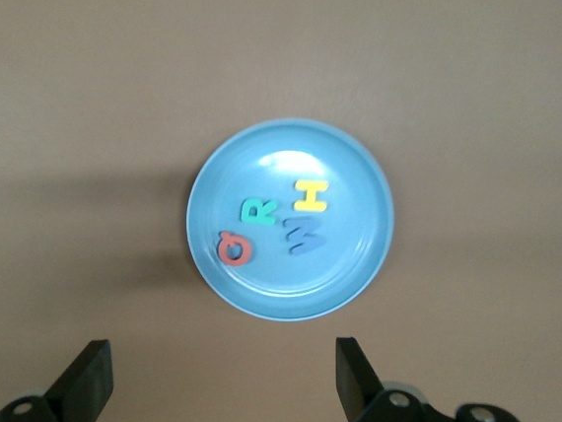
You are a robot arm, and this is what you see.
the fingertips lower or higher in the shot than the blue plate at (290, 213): lower
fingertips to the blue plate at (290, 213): 23.3 centimeters
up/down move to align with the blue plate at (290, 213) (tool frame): up 2.5 centimeters
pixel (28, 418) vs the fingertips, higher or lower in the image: lower
